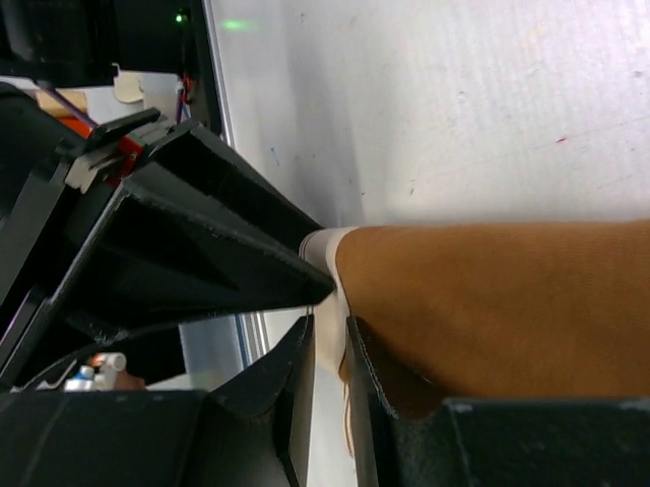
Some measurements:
**Question:** Which object, point [372, 318] or the orange cloth seen at [488, 304], has more distance to the camera?
**Answer:** point [372, 318]

**Question:** What's the camera's distance to point [141, 438]? In millimeters, please. Number only.
**Answer:** 31

**Question:** Point [163, 290]: less than 400 millimetres from camera? True or false?
**Answer:** true

**Question:** the camera and point [290, 317] less than 100 millimetres apart? True or false?
**Answer:** false

**Question:** Say which is more distant from the camera: point [165, 202] or point [320, 116].
**Answer:** point [320, 116]

**Question:** Give me the depth of point [413, 154]. In millimeters, please. Number only.
**Answer:** 133

